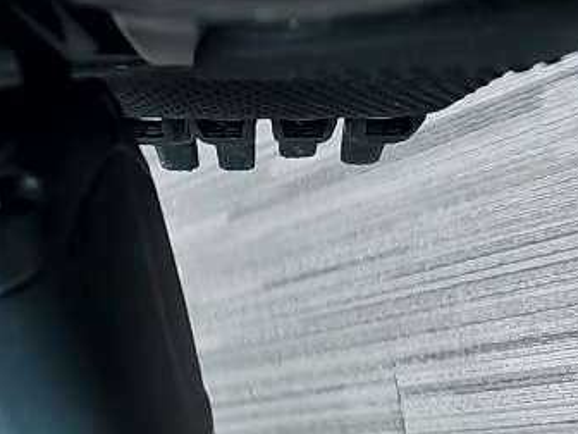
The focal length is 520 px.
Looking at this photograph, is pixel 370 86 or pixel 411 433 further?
pixel 411 433

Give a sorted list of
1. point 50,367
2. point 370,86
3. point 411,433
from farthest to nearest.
point 411,433
point 370,86
point 50,367

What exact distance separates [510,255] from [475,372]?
0.443 ft

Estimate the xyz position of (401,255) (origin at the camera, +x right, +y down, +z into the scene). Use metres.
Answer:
(0.139, 0.048, 0.648)

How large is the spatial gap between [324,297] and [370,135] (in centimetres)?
57.9

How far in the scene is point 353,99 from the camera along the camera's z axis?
0.260ft

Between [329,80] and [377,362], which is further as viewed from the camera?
[377,362]

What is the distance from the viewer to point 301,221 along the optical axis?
736 millimetres

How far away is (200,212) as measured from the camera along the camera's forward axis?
84.0 centimetres

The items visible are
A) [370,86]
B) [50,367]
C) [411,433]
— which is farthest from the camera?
[411,433]

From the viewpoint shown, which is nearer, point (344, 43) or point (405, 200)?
point (344, 43)

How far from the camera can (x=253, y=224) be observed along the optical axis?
0.779 m

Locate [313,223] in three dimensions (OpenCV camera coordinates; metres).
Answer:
(0.034, 0.008, 0.725)

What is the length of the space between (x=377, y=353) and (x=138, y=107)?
59.3cm

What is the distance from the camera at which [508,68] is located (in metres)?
0.067

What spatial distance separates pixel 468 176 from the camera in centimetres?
63.4

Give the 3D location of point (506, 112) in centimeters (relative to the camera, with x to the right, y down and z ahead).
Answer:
(25.4, -12.0, 63.5)

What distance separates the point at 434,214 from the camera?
64.2 centimetres

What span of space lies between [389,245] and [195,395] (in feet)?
1.974

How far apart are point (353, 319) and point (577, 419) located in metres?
0.263

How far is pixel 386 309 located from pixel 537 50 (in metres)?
0.597

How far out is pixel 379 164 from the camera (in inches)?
27.58

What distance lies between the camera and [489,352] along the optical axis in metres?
0.563
